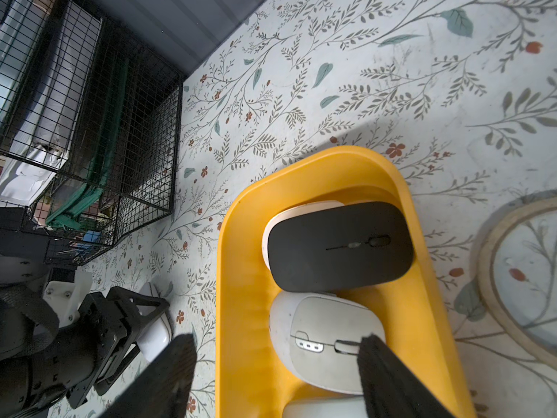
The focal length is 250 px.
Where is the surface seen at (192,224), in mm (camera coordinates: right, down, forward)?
(-132, 22, 375)

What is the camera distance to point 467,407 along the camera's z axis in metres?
0.106

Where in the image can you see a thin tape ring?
(489,259)

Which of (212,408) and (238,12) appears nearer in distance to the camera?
(212,408)

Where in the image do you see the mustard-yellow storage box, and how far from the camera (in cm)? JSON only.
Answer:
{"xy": [242, 296], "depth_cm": 22.9}

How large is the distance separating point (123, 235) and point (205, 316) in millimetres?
266

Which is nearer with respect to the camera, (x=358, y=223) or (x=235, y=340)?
(x=358, y=223)

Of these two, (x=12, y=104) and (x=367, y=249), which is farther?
(x=12, y=104)

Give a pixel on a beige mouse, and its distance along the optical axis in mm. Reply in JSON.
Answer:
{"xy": [326, 342], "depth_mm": 176}

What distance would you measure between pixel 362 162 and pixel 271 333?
0.154 m

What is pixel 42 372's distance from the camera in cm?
21.9

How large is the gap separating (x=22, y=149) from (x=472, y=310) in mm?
461

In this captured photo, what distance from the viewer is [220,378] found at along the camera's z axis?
191mm

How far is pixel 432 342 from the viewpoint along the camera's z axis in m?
0.168

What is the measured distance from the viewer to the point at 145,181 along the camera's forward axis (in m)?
0.504

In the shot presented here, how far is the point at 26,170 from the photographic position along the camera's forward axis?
0.326 meters

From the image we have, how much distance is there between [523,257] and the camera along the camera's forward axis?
15.4 cm

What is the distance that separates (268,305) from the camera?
9.74 inches

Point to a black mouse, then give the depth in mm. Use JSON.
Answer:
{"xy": [337, 247], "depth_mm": 182}

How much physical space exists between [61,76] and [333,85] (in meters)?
0.358

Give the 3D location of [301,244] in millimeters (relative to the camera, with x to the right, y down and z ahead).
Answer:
(18, 26, 195)
